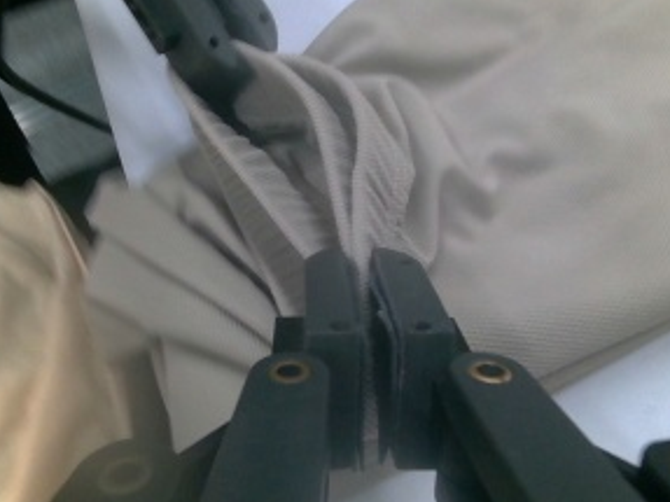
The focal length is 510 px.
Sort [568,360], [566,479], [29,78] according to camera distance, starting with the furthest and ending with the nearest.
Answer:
1. [29,78]
2. [568,360]
3. [566,479]

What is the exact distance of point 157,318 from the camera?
126 millimetres

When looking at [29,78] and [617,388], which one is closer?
[617,388]

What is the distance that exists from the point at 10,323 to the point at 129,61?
0.416 ft

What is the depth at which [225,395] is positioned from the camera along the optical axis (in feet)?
0.377

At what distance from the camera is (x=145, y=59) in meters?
0.213

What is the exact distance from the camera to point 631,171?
0.475ft

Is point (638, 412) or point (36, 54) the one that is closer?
point (638, 412)

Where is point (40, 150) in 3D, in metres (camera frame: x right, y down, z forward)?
(-0.703, -0.240, 1.180)

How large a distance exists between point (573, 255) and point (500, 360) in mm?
68

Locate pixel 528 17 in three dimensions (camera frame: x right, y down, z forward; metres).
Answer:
(0.069, -0.084, 0.186)

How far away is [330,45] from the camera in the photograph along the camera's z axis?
0.191m

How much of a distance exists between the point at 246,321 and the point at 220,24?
82mm

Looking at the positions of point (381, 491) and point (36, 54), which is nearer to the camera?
point (381, 491)

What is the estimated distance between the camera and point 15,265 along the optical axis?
243 mm

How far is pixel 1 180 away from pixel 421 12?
390mm

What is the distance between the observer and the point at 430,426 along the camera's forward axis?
7.6cm

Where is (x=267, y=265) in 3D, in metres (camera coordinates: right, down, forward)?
(-0.017, 0.004, 0.125)

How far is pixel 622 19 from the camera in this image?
180 mm

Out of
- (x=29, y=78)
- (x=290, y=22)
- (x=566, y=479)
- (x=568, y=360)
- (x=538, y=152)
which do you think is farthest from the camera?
(x=29, y=78)

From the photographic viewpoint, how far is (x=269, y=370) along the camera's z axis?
0.067 meters

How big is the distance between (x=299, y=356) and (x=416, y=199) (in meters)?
0.081

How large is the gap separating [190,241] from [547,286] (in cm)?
9.3
